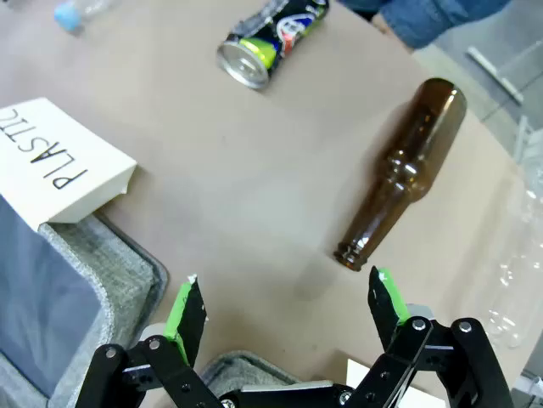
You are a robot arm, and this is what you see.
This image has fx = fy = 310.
Is the dark can at pixel <270, 38> in excess of 10 centimeters from the lens?
(a) Yes (b) No
Answer: (a)
what is distance of pixel <533, 179> to the camera
(a) 60.4 centimeters (b) 12.8 centimeters (c) 131.0 centimeters (d) 27.8 centimeters
Answer: (d)
what depth is pixel <419, 230> at
(a) 44.0 centimeters (b) 9.8 centimeters (c) 16.2 centimeters (d) 26.7 centimeters
Answer: (d)
Pick the farther one: pixel <13, 161> or pixel <399, 202>.
(a) pixel <13, 161> (b) pixel <399, 202>
Answer: (b)
I'd like the distance from the camera to pixel <505, 364>.
(a) 8.4 centimeters (b) 18.1 centimeters (c) 12.3 centimeters (d) 26.7 centimeters
Answer: (d)
